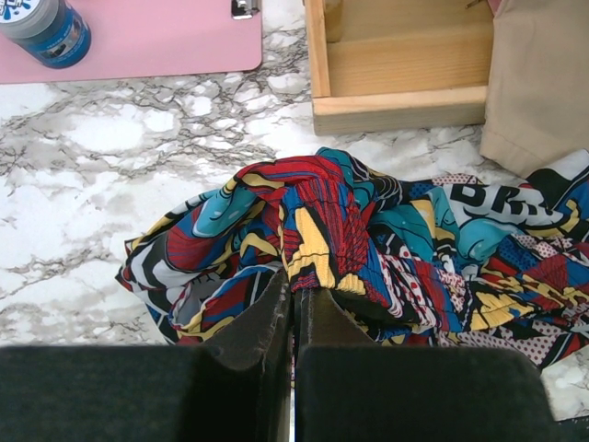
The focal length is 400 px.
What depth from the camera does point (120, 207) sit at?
40.3cm

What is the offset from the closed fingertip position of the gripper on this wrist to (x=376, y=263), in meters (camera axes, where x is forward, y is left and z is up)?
(0.007, -0.030, 0.004)

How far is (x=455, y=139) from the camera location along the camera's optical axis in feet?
1.267

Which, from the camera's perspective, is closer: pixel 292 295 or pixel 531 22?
pixel 292 295

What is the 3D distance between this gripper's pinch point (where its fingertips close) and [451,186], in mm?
225

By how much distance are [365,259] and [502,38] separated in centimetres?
30.1

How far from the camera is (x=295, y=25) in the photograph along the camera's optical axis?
16.44 inches

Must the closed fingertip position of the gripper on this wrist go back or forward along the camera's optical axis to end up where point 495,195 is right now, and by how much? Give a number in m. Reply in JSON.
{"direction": "forward", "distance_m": 0.168}

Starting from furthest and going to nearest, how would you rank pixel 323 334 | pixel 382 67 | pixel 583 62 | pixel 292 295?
1. pixel 382 67
2. pixel 583 62
3. pixel 292 295
4. pixel 323 334

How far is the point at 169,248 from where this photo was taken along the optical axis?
18.9cm

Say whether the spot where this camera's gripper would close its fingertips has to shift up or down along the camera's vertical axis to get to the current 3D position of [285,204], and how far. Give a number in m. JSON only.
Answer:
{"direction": "up", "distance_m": 0.027}

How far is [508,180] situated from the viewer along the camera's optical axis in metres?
0.375

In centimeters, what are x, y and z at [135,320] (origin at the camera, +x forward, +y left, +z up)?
(38.5, 15.0, -9.5)

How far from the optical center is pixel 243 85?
41.2 cm

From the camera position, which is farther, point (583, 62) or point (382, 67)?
point (382, 67)

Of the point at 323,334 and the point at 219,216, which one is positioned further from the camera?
the point at 219,216

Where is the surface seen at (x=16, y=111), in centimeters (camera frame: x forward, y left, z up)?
(42.7, 28.6, 11.2)

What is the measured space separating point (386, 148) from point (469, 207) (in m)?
0.104

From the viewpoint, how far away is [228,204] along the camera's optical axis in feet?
0.554

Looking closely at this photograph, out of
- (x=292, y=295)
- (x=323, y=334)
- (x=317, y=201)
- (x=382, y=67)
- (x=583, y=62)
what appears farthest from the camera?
(x=382, y=67)

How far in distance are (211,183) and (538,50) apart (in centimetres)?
32.3

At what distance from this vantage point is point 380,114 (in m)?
0.352

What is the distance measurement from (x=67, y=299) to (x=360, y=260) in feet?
1.152

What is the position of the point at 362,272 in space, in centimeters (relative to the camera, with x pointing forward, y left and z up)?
(14.5, -2.5, -1.9)

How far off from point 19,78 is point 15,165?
0.092m

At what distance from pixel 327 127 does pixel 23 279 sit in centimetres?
32.9

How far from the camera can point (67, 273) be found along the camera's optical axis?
1.304 ft
